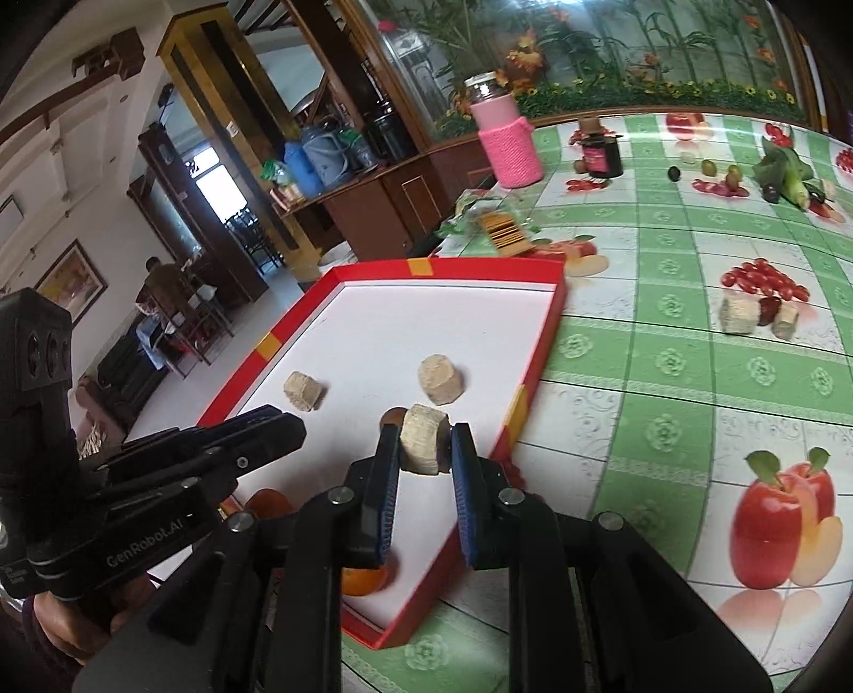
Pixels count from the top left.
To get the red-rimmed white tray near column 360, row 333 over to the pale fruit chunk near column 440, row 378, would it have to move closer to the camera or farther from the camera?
closer
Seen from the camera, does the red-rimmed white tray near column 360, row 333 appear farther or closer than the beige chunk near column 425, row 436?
farther
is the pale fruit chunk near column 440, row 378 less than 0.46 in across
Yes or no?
no
